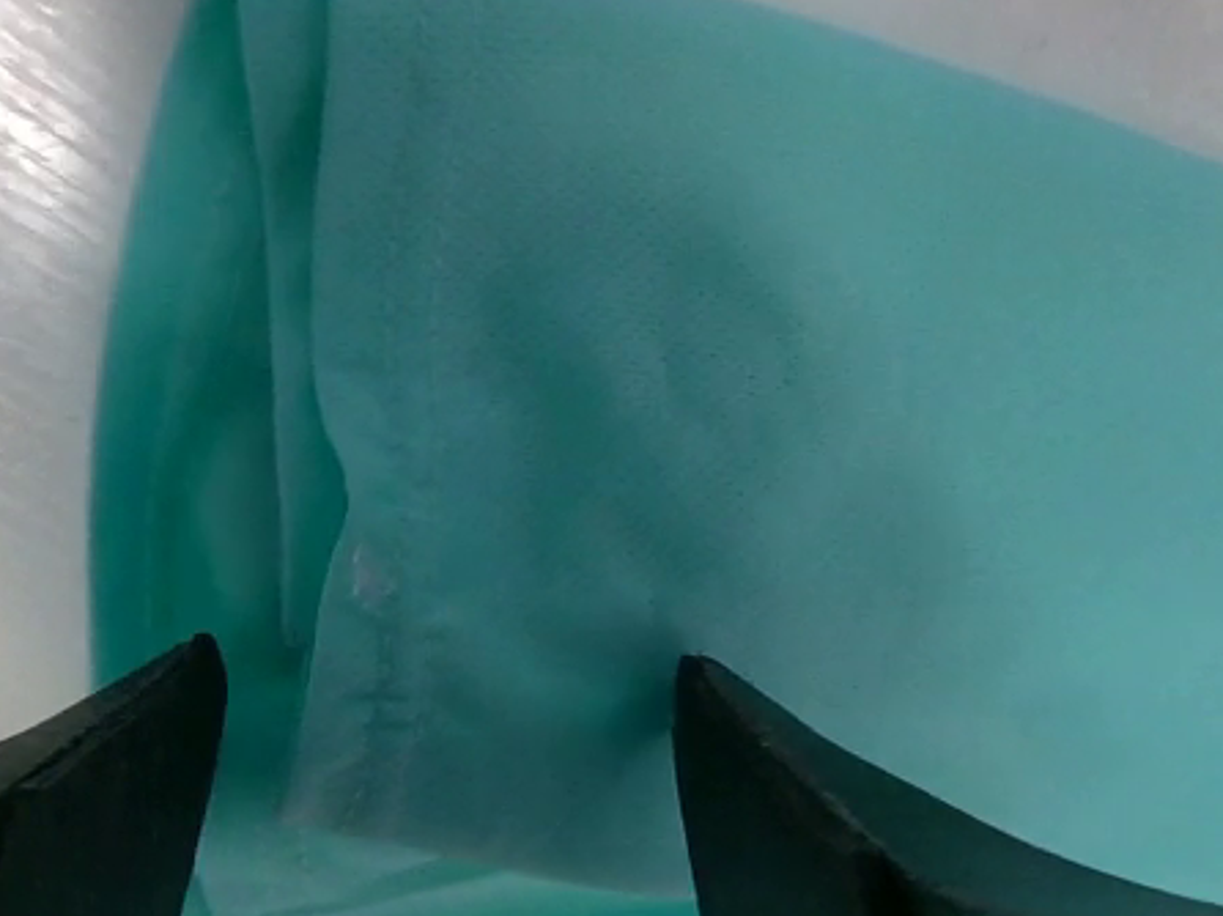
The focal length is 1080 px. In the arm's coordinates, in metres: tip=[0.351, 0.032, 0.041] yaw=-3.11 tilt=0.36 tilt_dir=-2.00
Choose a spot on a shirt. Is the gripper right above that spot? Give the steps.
Shirt: pixel (766, 377)
Going straight down, the gripper lands at: (444, 674)
Error right in the image ≈ 0.044 m
Error up in the image ≈ 0.039 m
Image right, in the arm's axes = (cos(yaw), sin(yaw)) = (cos(-3.11), sin(-3.11)) = (-1.000, -0.032)
Image up, in the arm's axes = (-sin(yaw), cos(yaw)) = (0.032, -1.000)
Move = error right * image right + error up * image up = 0.044 * (-1.000, -0.032) + 0.039 * (0.032, -1.000) = (-0.043, -0.040) m
Goal = tip + move = (0.351, 0.032) + (-0.043, -0.040) = (0.308, -0.008) m
Distance to move = sqrt((-0.043)^2 + (-0.040)^2) = 0.059 m
Lined up (within 0.02 m)? 0.059 >= 0.02, so no
